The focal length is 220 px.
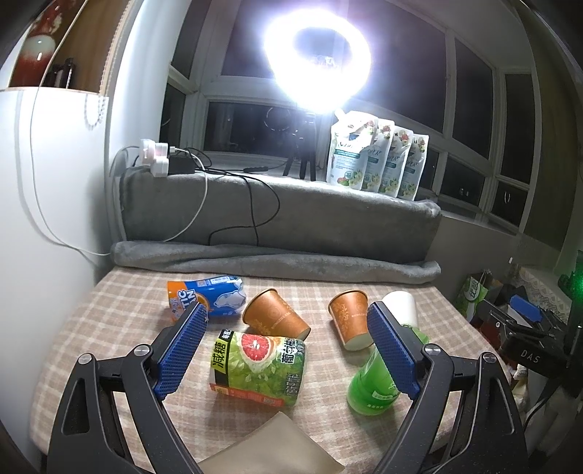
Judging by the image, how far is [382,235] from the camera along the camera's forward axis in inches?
20.75

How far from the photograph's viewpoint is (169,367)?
2.67 inches

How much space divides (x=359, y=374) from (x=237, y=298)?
0.208 metres

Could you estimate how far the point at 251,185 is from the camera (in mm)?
445

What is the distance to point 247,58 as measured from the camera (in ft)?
2.897

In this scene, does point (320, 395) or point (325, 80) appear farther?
point (325, 80)

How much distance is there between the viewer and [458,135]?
3.768 ft

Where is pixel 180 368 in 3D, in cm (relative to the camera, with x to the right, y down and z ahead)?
(-4.5, 5.3, 7.6)

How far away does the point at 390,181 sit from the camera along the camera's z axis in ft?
1.967

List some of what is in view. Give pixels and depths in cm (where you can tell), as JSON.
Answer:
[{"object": "blue-orange can", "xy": [203, 300]}, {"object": "tan paper", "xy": [273, 450]}, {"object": "white cup", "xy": [400, 308], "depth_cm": 32.3}, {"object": "orange cups", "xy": [274, 318], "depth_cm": 29.6}]

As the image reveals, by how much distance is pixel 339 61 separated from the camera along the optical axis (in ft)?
1.463

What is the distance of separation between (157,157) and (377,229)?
20.75 inches

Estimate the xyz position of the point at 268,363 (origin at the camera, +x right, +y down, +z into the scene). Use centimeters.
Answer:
(-1.9, 11.8, 19.7)

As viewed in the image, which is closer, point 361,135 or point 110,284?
point 110,284

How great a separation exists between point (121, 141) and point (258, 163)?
2.611 ft

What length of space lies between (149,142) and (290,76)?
35.8 cm

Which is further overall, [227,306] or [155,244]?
[155,244]

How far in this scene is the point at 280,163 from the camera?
1165 mm
